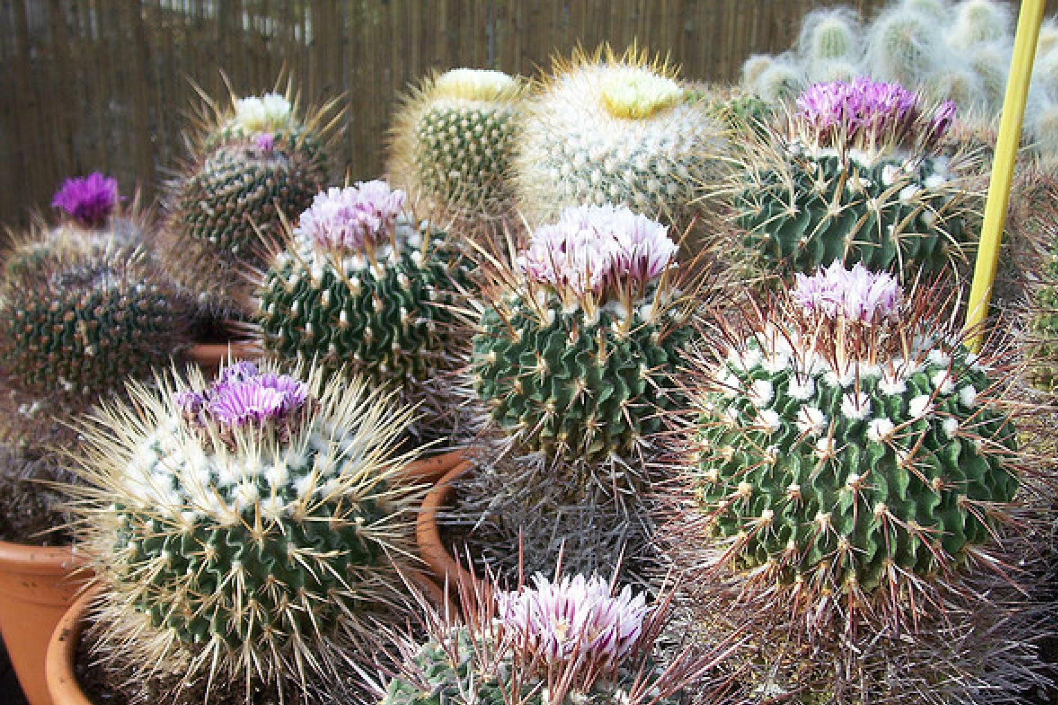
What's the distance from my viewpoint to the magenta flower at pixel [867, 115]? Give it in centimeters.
50.9

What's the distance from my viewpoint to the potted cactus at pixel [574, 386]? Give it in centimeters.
49.9

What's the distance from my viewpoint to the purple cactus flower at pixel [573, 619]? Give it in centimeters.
37.6

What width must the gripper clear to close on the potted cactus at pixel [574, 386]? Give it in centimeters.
7.2

